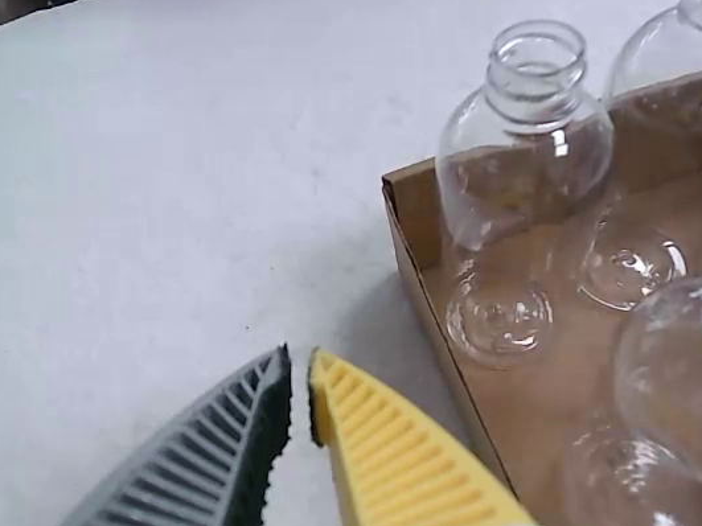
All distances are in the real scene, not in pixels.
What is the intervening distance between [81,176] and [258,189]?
12.1cm

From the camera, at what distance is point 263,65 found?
1.268ft

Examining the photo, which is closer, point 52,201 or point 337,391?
point 337,391

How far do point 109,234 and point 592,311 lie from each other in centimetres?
25.3

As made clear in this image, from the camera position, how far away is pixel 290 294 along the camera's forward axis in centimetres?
28.2

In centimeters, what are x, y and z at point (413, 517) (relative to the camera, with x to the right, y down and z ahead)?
(0.9, 3.8, 8.9)

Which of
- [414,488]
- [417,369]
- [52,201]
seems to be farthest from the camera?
[52,201]

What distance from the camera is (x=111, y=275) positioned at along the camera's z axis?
12.33 inches

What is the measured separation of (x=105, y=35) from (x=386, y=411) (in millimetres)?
429

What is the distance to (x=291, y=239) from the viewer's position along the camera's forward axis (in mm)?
300

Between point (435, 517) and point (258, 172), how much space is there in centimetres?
26.8

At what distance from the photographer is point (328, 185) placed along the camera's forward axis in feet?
1.037

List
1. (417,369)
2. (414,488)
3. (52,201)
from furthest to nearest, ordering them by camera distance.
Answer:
(52,201) > (417,369) > (414,488)

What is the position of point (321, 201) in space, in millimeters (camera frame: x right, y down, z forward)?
(-15, -32, 311)

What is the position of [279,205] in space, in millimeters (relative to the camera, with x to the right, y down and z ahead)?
(-38, -31, 315)

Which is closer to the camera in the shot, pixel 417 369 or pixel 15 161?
pixel 417 369

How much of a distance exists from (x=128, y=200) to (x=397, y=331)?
181mm

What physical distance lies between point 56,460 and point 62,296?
0.292ft

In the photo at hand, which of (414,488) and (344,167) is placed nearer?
(414,488)

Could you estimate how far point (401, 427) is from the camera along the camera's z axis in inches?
4.36

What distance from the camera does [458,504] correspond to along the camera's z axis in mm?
91

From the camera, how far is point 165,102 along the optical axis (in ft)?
1.267

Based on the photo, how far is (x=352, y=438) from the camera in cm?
10.9
